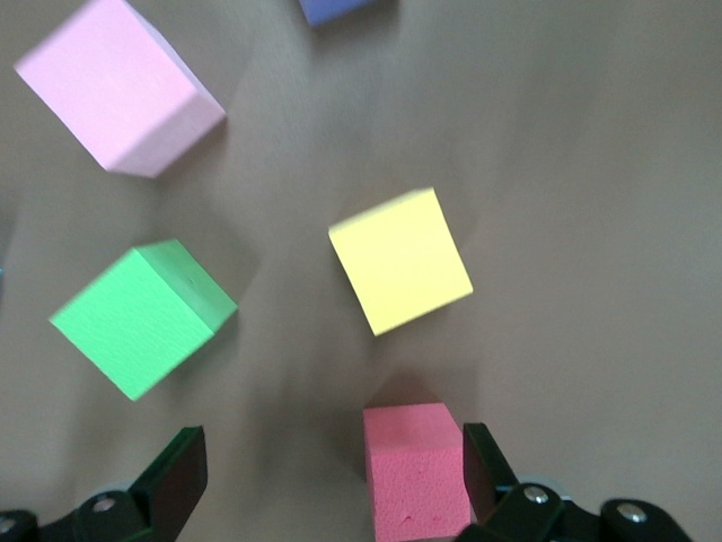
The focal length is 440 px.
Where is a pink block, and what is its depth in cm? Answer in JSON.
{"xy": [106, 72], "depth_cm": 21.0}
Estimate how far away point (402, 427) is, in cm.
28.1
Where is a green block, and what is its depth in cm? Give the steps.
Location: (153, 307)
Endpoints: (92, 361), (200, 267)
Span in pixels = sqrt((200 - 92)^2 + (361 - 267)^2) = 143 px
Physical span ≈ 7.9 cm
Depth = focal length * physical span / span in pixels = 440 * 7.9 / 143 = 24.3 cm
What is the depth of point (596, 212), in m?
0.299
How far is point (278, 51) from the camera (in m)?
0.267
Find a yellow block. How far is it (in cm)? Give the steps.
Location: (397, 253)
Endpoints: (378, 206), (426, 312)
Span in pixels = sqrt((426 - 378)^2 + (312 - 206)^2) = 116 px
Physical span ≈ 6.3 cm
Depth = focal length * physical span / span in pixels = 440 * 6.3 / 116 = 23.9 cm
